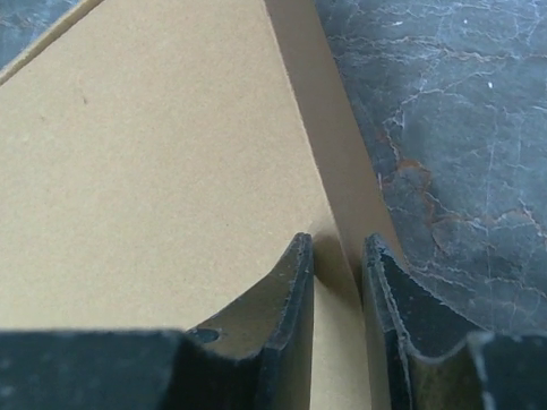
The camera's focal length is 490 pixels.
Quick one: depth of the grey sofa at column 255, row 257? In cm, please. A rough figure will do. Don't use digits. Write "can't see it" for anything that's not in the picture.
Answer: can't see it
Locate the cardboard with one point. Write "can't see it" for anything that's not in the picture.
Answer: column 129, row 174
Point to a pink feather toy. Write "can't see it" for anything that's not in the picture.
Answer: can't see it
